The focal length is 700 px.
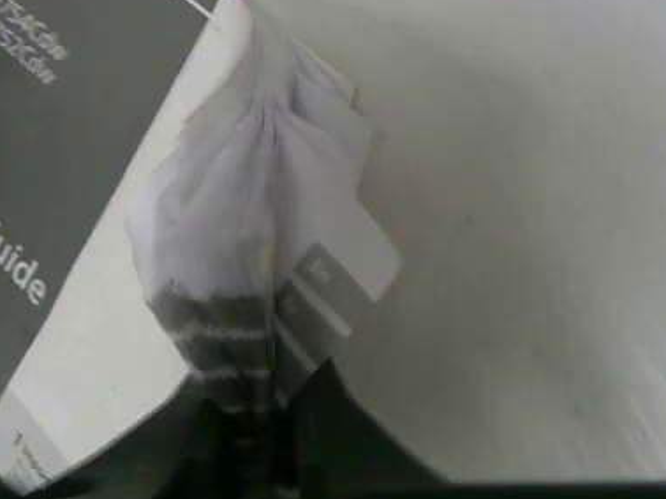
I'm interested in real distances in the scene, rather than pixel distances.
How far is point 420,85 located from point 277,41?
33mm

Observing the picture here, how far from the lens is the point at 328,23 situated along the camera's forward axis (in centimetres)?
15.8

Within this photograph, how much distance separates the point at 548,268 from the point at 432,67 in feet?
0.157

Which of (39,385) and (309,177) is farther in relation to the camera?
(39,385)

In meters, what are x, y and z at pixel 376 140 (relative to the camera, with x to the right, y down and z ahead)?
(0.009, -0.024, 0.154)

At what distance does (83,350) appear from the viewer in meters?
0.181

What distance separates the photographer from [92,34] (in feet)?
0.581

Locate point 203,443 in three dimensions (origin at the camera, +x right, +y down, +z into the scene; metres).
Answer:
(-0.018, 0.027, 0.097)

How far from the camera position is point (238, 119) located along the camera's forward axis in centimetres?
12.8

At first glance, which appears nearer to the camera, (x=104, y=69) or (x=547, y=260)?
(x=547, y=260)

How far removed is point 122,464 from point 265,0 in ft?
0.391

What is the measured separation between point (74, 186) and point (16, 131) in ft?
0.089

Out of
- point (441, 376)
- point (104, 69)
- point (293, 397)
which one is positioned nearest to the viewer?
point (293, 397)

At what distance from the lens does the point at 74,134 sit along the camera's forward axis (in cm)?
18.0

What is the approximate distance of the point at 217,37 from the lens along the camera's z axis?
0.160m

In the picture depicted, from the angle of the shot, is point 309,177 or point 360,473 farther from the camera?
point 309,177

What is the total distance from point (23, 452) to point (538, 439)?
13.8cm

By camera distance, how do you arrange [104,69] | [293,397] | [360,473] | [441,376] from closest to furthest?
[360,473], [293,397], [441,376], [104,69]

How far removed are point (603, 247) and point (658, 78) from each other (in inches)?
1.27

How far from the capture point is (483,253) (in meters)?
0.145

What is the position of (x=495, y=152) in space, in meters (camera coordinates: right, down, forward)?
(0.033, -0.020, 0.143)

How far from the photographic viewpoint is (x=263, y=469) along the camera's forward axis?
12.1cm

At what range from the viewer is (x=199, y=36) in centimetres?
16.2
